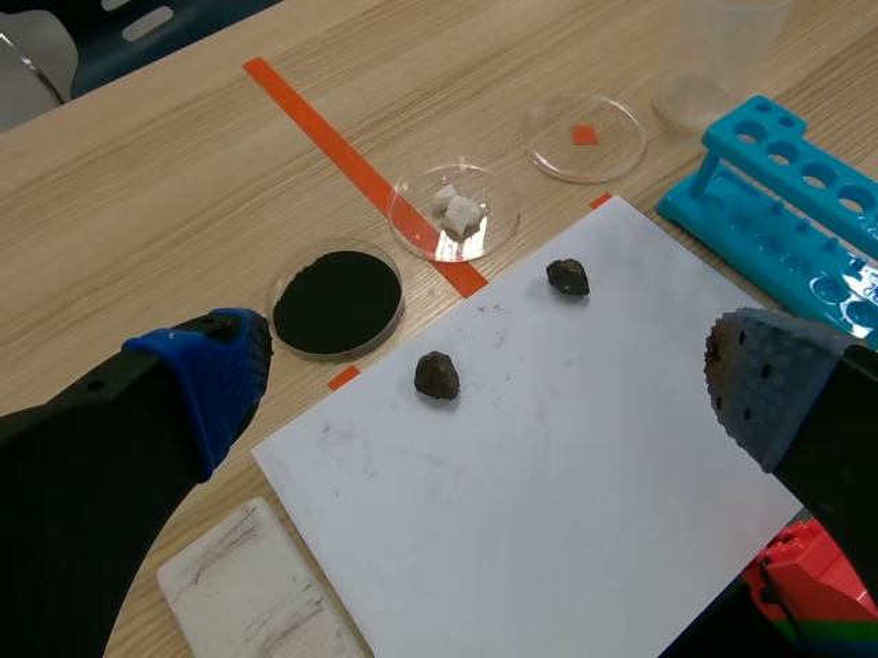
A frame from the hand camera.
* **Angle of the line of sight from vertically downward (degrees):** 30 deg
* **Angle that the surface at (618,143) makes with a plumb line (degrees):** 90 deg
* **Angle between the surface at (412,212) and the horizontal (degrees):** 1 deg
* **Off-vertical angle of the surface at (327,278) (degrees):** 87 deg
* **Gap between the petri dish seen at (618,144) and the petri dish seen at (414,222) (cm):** 3.2 cm
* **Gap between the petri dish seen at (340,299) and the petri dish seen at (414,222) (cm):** 1.7 cm
